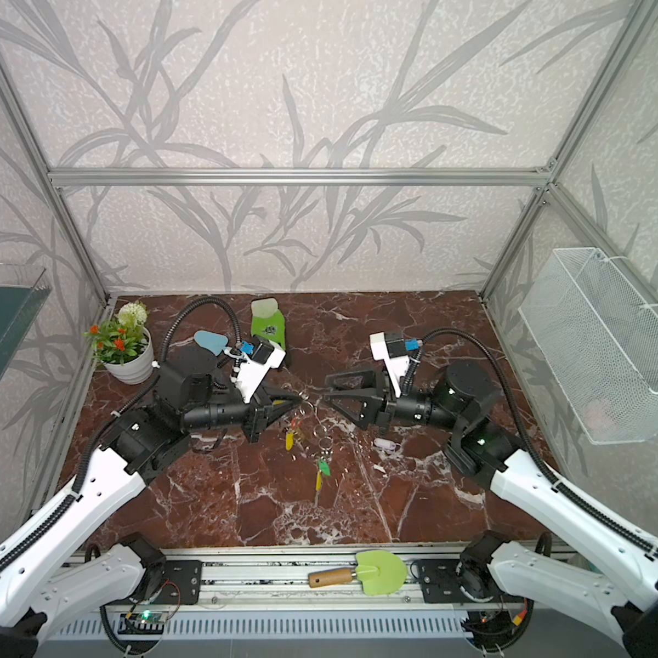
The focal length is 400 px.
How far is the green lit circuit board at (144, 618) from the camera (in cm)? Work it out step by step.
Physical size ≈ 8.5 cm
Edges: (119, 618), (168, 618)
Apparent size = 168 - 119 = 49 px
Distance from the camera = focal length · physical size / apparent size = 400 · 8.5 / 49 = 69.4 cm
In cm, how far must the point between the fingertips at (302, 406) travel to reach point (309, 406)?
1.4
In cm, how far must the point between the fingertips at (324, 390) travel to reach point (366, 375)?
7.0
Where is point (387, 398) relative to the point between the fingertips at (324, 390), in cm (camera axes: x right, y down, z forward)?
8.7, 0.6, -4.2
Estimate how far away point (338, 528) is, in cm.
81.3
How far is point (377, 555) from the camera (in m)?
0.785
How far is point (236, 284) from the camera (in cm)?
125.0
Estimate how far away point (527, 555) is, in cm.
61.2
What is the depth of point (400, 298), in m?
1.229
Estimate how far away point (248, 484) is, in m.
0.873
